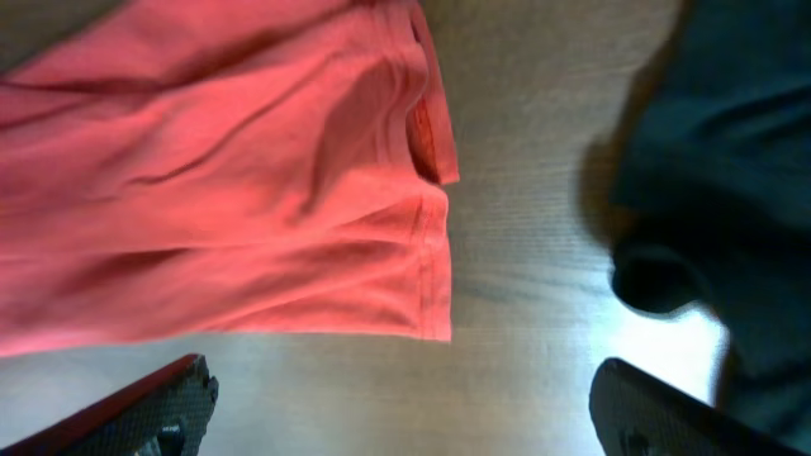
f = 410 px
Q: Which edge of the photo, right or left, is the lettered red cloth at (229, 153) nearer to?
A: left
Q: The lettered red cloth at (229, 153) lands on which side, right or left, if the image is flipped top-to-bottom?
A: left
